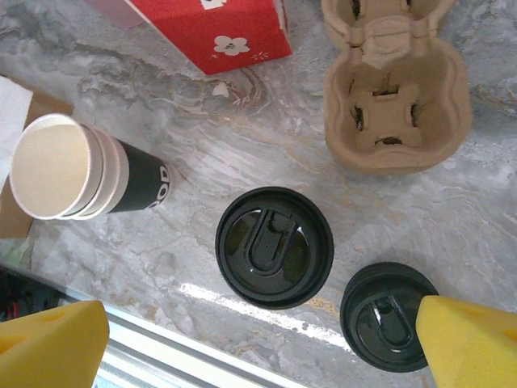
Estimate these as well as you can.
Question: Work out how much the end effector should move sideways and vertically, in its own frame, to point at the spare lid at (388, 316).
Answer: Right: 10.7 cm, down: 13.2 cm.

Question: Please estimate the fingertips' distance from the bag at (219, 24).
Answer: 26.9 cm.

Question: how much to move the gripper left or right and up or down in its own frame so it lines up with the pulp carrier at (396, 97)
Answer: Right: 12.4 cm, up: 3.0 cm.

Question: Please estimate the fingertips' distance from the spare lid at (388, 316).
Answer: 21.0 cm.

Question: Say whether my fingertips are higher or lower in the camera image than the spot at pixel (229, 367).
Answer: Higher.

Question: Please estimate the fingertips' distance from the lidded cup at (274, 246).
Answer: 12.2 cm.

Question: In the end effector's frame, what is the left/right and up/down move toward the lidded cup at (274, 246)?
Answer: Right: 0.9 cm, down: 5.2 cm.

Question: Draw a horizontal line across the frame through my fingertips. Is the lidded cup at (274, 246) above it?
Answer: Yes.

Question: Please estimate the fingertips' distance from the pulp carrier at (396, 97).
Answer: 25.9 cm.

